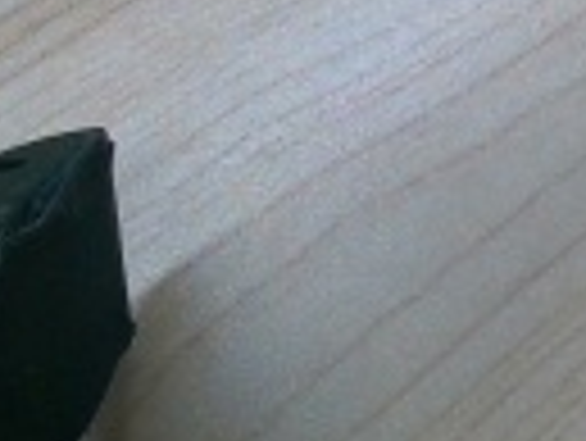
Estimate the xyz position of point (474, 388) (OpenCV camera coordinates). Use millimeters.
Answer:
(19, 18, 103)

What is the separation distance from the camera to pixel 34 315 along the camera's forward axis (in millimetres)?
77

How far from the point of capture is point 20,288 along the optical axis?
76 millimetres

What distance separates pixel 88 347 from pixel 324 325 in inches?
1.16

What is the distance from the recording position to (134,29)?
12.5 cm

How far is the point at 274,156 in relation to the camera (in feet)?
0.381

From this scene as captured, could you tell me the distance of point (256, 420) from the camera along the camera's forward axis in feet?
0.343

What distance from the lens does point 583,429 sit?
9.9cm

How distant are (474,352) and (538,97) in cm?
3.2

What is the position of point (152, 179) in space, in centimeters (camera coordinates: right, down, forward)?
(-1.6, -0.5, 11.7)

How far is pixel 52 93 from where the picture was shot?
123mm

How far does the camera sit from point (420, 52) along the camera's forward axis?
0.119 meters

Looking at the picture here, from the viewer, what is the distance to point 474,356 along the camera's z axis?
104 mm

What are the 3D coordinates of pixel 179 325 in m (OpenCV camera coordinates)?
(-0.012, 0.011, 0.110)

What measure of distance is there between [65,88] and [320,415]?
0.167 feet
